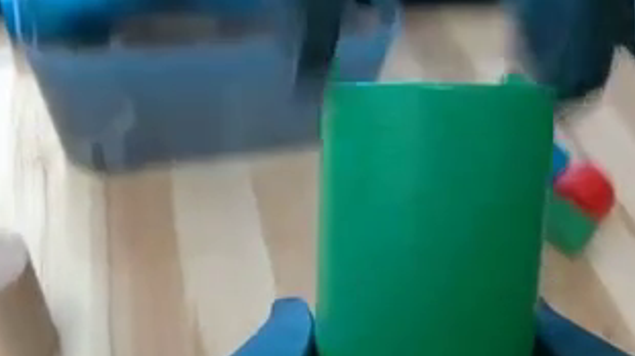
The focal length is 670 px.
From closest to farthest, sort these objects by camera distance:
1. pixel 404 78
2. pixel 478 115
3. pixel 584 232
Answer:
pixel 478 115 < pixel 584 232 < pixel 404 78

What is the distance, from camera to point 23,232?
33.6cm

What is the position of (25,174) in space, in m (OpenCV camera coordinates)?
(-0.156, -0.001, 0.363)

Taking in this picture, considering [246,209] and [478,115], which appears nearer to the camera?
[478,115]

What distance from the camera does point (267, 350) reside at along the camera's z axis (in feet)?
0.273

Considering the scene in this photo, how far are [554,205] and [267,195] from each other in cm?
16.1

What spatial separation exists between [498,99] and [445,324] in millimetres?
27

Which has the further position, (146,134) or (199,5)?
(199,5)

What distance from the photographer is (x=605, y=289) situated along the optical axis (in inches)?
13.70

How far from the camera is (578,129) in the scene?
0.444 m

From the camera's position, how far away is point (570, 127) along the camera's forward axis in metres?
0.445

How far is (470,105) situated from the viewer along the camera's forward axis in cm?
7.5

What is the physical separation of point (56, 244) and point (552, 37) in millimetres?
302

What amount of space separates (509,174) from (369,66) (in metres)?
0.299

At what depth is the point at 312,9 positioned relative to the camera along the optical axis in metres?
0.083

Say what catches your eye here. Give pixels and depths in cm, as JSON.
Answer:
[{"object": "cylinder", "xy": [433, 295], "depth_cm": 7.7}]

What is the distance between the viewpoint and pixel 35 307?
0.269 m

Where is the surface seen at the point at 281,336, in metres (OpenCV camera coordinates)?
(-0.005, 0.021, 0.088)
